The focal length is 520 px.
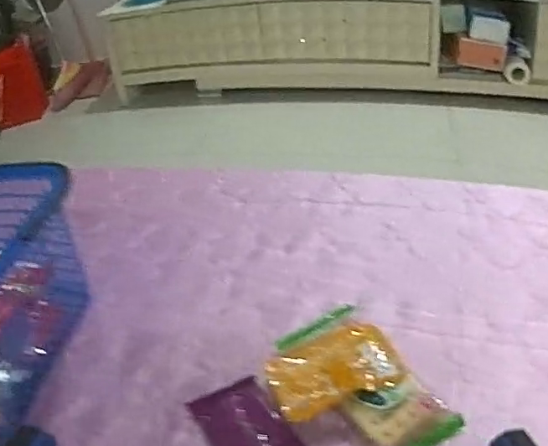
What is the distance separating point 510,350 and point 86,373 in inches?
12.54

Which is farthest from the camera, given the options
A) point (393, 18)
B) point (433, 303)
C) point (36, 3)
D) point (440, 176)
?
point (36, 3)

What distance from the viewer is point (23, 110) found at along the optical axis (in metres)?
1.834

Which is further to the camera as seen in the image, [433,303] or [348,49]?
[348,49]

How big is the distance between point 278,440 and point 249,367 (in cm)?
6.7

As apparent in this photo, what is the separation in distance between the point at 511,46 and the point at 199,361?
148.7cm

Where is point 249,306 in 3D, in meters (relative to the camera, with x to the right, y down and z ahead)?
(-0.019, 0.065, 0.401)

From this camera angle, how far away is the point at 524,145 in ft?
4.347

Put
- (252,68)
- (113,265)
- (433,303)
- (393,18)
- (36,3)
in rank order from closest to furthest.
(433,303) < (113,265) < (393,18) < (252,68) < (36,3)

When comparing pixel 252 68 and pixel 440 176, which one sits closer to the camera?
pixel 440 176

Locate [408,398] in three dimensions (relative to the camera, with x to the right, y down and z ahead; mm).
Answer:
(85, 108, 300)

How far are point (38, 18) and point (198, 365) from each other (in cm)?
200.6

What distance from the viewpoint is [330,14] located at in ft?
4.780

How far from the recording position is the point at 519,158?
4.201 feet

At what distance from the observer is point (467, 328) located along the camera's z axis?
358mm

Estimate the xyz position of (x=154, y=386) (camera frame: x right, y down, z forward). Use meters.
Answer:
(-0.086, 0.116, 0.349)

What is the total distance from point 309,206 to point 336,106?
1145mm

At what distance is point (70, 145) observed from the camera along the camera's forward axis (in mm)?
1628

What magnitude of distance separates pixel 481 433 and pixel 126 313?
288mm

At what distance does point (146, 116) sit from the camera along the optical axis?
170.0cm

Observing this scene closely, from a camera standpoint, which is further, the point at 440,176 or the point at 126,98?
the point at 126,98

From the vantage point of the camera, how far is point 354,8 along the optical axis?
142.7 centimetres

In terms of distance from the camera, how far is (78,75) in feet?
6.502
